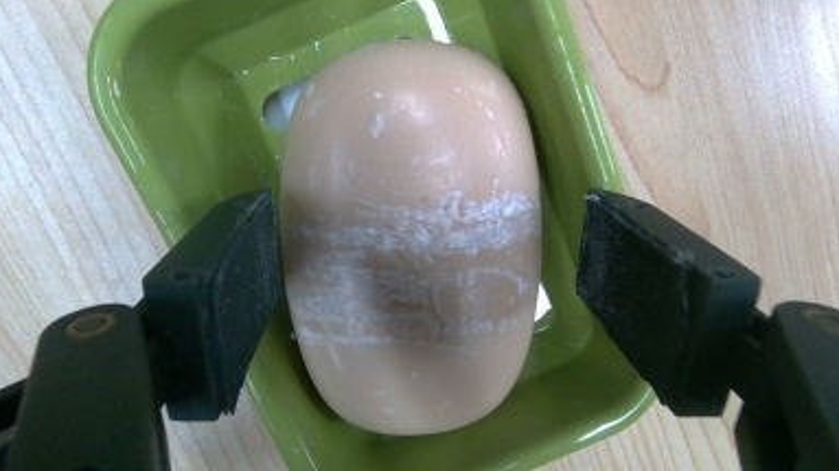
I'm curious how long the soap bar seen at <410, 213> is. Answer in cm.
I'd say 8.1 cm.

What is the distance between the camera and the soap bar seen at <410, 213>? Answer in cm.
Looks like 8.1 cm.

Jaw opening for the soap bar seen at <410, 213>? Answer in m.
0.047 m wide.

